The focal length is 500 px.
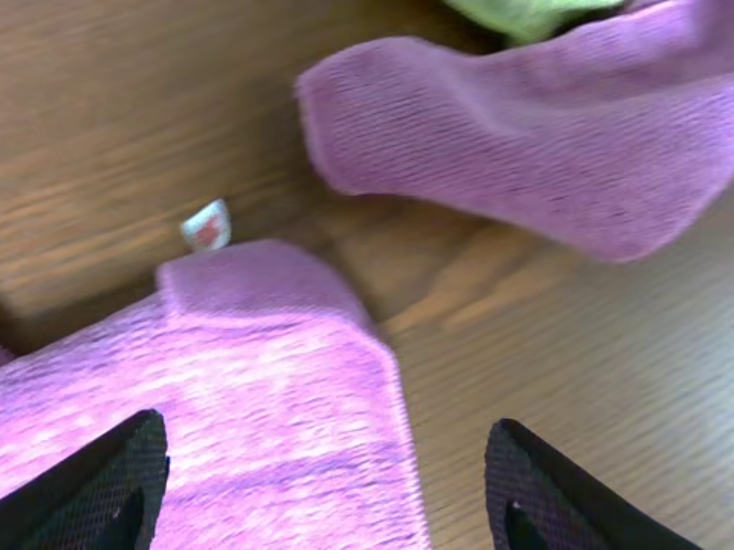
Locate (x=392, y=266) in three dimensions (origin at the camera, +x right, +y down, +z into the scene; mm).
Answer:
(10, -4, 214)

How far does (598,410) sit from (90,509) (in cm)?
21.6

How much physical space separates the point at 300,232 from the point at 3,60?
0.458 ft

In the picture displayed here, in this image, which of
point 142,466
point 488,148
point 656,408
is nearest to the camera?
point 142,466

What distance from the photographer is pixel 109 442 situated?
2.93 inches

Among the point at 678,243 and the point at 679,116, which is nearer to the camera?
the point at 679,116

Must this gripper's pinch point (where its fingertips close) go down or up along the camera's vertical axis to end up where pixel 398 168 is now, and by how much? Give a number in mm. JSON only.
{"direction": "up", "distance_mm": 69}

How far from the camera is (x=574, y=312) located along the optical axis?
229mm

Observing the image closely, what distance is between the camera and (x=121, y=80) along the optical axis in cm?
19.7

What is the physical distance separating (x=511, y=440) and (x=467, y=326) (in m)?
0.13

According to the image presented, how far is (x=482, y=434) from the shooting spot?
21.5 cm

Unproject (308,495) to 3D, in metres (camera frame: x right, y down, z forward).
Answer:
(-0.023, 0.086, 0.191)

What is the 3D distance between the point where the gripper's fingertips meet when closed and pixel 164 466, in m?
0.03

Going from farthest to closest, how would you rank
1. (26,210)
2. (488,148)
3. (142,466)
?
(26,210) → (488,148) → (142,466)

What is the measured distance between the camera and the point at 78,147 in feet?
0.63

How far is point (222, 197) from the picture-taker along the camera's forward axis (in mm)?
201

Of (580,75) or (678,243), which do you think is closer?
(580,75)

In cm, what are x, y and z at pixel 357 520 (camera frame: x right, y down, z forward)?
(-0.4, 9.6, 19.4)

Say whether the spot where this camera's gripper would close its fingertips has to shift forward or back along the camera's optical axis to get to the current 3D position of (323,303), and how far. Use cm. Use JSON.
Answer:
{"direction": "forward", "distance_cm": 7.6}

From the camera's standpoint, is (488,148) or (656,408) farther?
(656,408)

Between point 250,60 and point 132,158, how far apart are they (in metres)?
0.07

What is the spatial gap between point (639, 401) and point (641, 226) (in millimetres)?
101

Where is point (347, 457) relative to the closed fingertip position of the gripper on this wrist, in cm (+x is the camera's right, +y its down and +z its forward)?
(0.0, 3.8, 10.1)

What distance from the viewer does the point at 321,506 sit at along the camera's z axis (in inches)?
7.57

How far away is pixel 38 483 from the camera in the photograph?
6.2cm

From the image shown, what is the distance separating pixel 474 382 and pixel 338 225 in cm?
8.9

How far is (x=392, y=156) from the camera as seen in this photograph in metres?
0.16
